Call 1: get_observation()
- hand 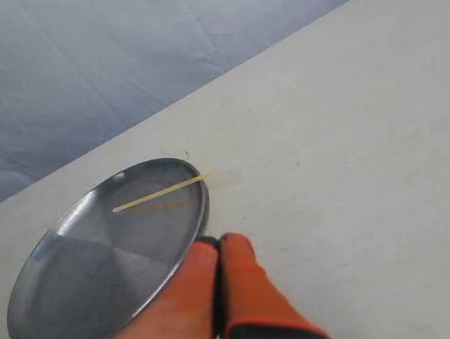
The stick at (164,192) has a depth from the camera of 19.2 in.
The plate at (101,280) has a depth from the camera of 16.8 in.
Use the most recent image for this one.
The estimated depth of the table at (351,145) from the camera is 15.4 in.
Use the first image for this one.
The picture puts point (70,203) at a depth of 23.6 in.
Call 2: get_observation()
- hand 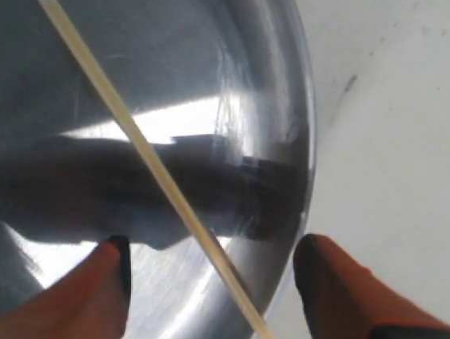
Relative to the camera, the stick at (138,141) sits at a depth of 5.4 in.
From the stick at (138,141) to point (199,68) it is 1.3 in.
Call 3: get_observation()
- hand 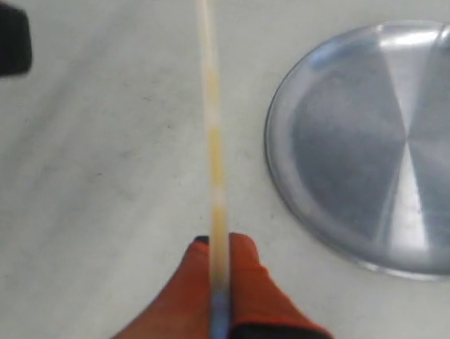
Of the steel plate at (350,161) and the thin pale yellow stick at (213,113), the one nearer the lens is the steel plate.
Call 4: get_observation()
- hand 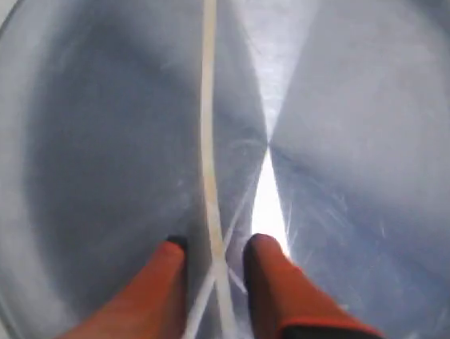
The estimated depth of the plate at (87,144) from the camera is 7.1 in.
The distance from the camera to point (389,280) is 7.2 in.
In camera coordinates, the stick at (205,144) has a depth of 7.3 in.
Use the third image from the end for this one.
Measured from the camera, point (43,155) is 5.1 in away.
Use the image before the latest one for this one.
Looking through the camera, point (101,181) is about 16.8 in away.
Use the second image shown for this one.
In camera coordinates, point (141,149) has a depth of 5.4 in.
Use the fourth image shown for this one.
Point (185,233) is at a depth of 6.8 in.
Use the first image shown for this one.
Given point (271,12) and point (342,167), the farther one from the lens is point (271,12).
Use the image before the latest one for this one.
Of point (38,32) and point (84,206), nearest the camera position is point (84,206).
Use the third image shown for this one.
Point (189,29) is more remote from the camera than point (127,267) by 4.0 in.
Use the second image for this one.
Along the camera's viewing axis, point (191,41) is 5.3 in out.
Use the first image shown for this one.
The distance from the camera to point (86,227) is 20.4 in.
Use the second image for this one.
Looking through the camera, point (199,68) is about 5.4 in away.
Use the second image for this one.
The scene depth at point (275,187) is 6.0 in.
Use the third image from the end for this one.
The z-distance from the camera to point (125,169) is 5.4 in.
